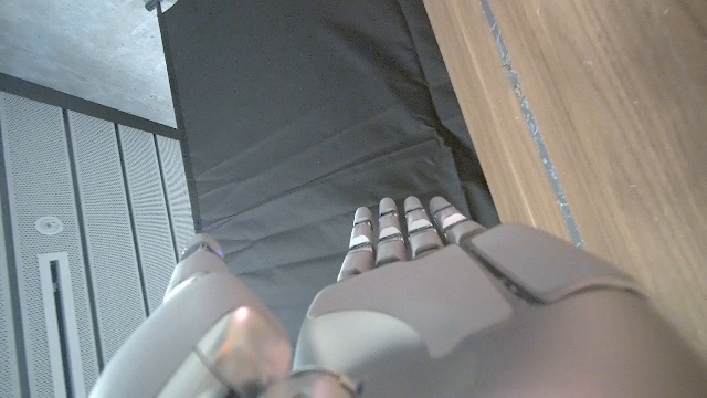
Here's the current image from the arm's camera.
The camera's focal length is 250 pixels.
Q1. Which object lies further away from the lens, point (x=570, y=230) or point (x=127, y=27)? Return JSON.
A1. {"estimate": "point (x=127, y=27)"}

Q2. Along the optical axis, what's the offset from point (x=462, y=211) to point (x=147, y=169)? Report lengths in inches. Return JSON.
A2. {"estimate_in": 34.3}

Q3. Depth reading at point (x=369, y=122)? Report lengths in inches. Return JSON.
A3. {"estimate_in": 23.9}

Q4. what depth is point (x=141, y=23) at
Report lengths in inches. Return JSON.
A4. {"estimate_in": 38.9}

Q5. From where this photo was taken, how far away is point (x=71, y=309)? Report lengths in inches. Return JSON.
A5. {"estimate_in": 39.2}

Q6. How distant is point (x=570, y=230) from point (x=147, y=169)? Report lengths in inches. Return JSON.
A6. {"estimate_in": 71.0}

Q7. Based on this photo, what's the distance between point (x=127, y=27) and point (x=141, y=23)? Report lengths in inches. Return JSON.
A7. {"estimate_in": 2.3}

